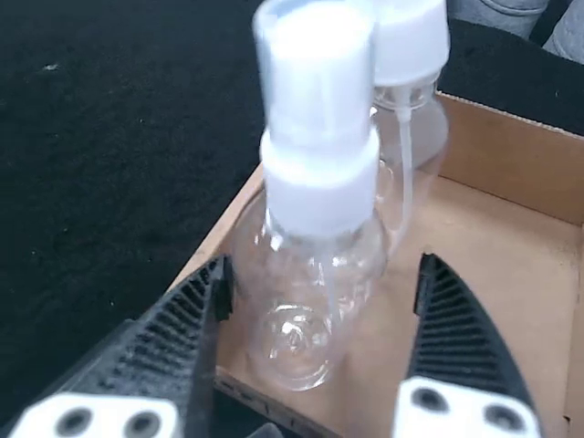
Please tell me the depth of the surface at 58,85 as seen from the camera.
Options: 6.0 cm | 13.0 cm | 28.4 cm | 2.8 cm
28.4 cm
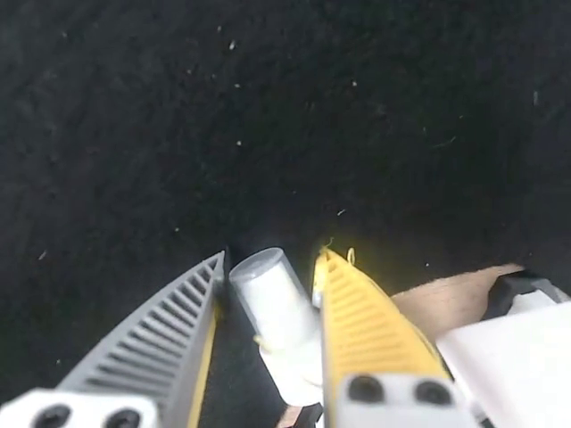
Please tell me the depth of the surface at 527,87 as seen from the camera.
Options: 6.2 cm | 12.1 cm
12.1 cm
